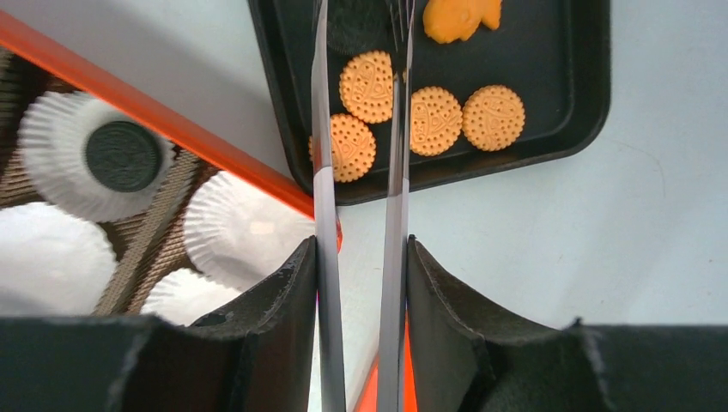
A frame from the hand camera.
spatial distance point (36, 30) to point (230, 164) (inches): 6
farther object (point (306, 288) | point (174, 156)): point (174, 156)
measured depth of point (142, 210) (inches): 10
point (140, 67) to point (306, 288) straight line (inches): 9
